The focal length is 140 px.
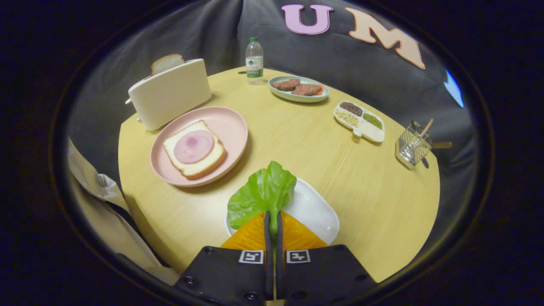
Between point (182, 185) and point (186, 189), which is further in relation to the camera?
point (186, 189)

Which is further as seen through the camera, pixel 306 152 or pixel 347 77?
pixel 347 77

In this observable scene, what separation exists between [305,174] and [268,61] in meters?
0.823

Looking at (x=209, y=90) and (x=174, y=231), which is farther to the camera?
(x=209, y=90)

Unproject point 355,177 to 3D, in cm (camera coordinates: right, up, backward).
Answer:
(15.8, -4.4, -24.3)

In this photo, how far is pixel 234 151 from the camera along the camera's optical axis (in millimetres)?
242

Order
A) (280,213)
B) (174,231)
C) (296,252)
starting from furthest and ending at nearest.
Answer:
(174,231), (280,213), (296,252)

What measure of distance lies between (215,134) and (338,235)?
321mm

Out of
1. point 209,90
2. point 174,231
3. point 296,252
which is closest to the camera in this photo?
point 296,252

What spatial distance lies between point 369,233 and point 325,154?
20.4cm

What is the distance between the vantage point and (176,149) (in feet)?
0.714

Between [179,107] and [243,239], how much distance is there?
0.385 meters

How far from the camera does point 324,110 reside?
1.207 feet

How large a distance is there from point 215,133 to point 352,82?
2.058ft

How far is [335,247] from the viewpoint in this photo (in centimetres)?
6.4

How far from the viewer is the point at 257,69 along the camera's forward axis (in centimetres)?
39.4

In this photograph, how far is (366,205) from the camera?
0.677 feet

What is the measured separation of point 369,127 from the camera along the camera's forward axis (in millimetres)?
310

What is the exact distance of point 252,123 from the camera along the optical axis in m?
0.320

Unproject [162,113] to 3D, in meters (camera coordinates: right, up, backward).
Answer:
(-0.295, 0.134, -0.252)

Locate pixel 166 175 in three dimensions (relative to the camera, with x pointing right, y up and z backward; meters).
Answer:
(-0.197, -0.036, -0.194)

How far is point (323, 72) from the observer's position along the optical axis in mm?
534

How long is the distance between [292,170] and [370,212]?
0.181 m
